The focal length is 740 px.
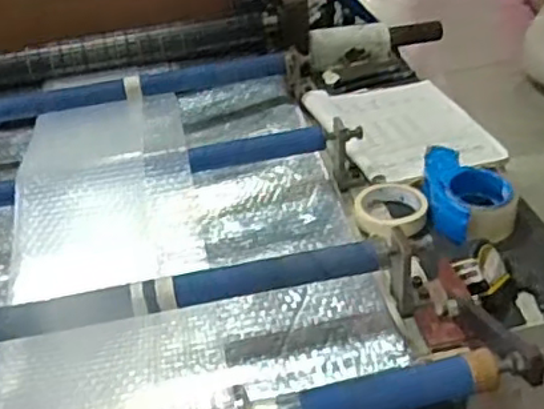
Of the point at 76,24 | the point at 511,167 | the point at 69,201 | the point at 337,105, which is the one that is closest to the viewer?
the point at 69,201

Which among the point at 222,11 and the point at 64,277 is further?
the point at 222,11

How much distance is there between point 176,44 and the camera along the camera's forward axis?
131.7 cm

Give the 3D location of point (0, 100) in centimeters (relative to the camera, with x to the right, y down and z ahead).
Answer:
(-45.6, -17.4, 122.6)

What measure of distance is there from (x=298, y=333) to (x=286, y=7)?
2.254 ft

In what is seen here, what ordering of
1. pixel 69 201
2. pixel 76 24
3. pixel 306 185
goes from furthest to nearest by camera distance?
pixel 76 24
pixel 306 185
pixel 69 201

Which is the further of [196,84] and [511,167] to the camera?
[511,167]

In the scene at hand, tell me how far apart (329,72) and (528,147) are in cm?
126.5

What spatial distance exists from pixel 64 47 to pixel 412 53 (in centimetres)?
130.6

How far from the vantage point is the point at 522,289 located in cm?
87.4

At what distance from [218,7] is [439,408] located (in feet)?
2.685

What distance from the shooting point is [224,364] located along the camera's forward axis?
0.819 meters

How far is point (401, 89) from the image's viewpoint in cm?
126.7

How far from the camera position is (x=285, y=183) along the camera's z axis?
1.087m

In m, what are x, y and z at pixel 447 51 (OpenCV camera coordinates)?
(0.604, -0.527, 2.568)

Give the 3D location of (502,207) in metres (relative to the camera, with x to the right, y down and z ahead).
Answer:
(0.295, 0.003, 0.963)

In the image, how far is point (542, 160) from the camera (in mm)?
2365

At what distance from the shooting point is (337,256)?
79.7cm

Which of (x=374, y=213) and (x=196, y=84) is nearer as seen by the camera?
(x=374, y=213)

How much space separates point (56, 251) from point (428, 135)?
1.926 feet

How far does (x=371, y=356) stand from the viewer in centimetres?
80.4

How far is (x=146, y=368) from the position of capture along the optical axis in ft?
2.729

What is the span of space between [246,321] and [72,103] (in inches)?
22.81
